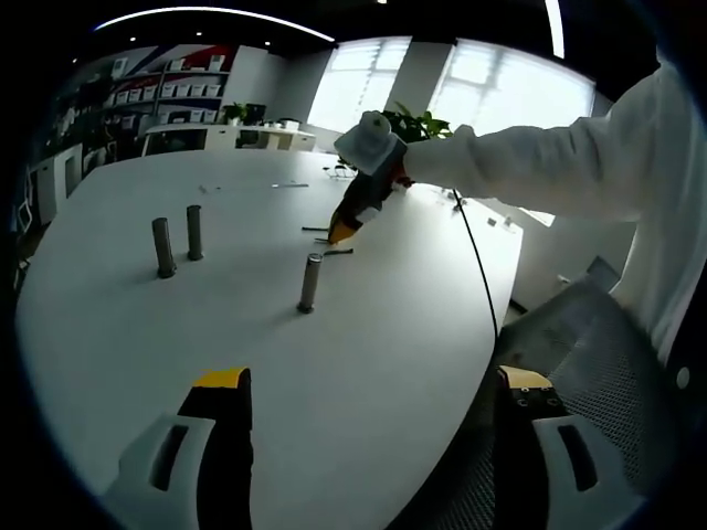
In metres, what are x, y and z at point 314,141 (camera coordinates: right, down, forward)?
(-0.772, -1.842, 2.948)

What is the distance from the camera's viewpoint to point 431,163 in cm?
25.7

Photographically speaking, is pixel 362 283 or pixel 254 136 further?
pixel 254 136

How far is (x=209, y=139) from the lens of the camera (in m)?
1.98

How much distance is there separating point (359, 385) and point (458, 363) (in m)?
0.12

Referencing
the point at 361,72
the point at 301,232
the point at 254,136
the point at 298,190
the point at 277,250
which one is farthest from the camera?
the point at 254,136

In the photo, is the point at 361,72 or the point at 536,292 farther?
the point at 361,72

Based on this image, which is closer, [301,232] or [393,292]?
[393,292]

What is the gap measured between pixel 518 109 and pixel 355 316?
2704 millimetres

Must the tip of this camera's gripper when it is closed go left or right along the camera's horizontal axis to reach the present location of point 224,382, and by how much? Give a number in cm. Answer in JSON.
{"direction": "left", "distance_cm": 6.5}

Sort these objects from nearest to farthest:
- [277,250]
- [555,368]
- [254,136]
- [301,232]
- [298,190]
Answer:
[555,368]
[277,250]
[301,232]
[298,190]
[254,136]

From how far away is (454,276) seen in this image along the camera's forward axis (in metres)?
0.41

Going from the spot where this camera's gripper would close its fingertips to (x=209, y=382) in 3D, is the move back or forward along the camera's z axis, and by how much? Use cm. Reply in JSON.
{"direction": "back", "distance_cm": 4.0}

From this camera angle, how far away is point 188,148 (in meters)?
2.91

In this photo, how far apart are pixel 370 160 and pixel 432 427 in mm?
283

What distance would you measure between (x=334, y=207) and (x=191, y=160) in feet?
1.90

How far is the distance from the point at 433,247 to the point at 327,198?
0.928 ft

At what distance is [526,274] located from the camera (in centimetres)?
200.4

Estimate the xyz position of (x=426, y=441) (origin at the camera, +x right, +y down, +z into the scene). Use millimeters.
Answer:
(48, 139, 148)

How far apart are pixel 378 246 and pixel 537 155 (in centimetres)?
29.5

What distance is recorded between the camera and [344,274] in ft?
1.01

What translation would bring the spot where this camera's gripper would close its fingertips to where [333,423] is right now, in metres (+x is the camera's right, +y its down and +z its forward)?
(-0.029, 0.055, 0.029)

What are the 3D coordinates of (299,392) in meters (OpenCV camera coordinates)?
(-0.052, 0.095, 0.157)

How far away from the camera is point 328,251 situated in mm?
338

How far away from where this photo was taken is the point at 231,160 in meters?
0.65

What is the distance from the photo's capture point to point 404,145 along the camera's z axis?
0.27 metres

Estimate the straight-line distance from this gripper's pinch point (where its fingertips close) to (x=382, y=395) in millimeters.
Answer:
79
